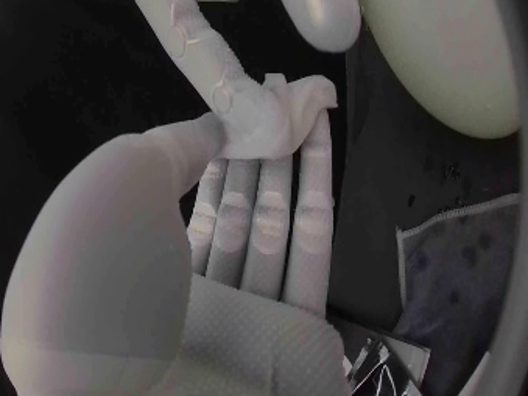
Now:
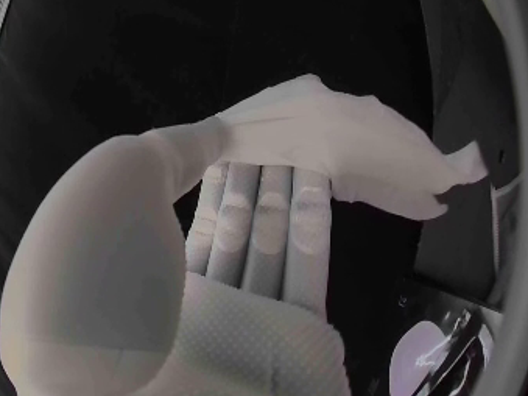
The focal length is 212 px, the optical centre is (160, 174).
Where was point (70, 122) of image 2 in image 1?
[16, 136]
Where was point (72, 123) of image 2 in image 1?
[17, 137]
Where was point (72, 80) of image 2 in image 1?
[22, 94]
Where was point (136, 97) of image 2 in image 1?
[79, 121]
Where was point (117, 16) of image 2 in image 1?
[72, 39]
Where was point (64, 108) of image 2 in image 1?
[11, 121]
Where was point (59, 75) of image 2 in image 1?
[10, 87]
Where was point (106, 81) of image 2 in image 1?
[53, 101]
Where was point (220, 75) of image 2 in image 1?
[159, 110]
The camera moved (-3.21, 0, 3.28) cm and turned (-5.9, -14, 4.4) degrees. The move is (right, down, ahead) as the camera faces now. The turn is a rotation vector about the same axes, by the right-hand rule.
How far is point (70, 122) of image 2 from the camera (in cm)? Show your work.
In image 1: (16, 136)
Lens distortion: too large to triangulate
Depth ≈ 68.5 cm
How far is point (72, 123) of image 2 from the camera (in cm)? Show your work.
In image 1: (17, 137)
Lens distortion: too large to triangulate
Depth ≈ 68.3 cm
